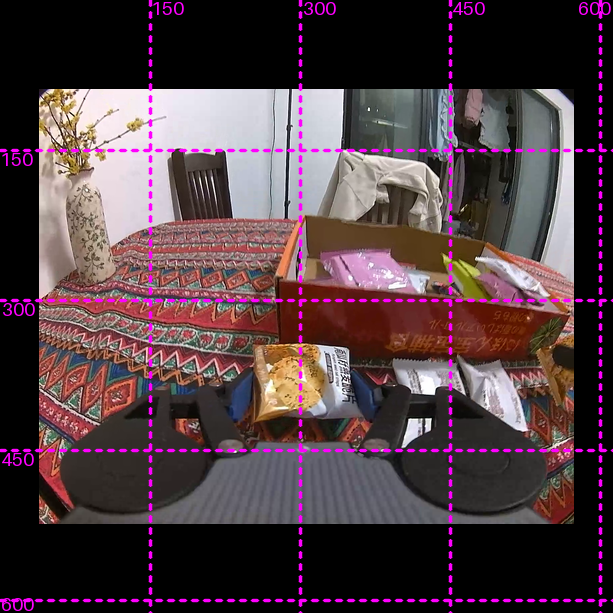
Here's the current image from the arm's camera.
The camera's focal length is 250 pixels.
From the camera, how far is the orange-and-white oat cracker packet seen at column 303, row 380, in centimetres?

13.5

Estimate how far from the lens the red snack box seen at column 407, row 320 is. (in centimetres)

17.6

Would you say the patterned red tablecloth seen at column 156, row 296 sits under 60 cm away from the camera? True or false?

true

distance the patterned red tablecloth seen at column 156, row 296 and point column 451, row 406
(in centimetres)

31.9

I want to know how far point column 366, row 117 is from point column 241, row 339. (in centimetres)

203.6

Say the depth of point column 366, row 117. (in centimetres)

146.2

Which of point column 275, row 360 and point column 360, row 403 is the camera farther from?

point column 275, row 360

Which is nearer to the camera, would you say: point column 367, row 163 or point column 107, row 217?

point column 107, row 217

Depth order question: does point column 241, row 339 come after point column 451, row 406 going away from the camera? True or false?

true

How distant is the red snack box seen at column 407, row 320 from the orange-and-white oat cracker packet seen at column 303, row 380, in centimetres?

9.3

